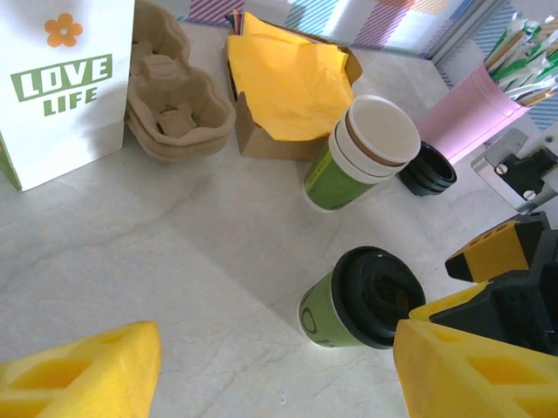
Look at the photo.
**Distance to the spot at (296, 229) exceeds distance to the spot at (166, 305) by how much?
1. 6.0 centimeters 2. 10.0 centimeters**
2. 10.0 centimeters

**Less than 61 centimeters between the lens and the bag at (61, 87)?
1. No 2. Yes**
2. Yes

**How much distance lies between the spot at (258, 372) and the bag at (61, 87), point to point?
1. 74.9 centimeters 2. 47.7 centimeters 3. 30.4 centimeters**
3. 30.4 centimeters

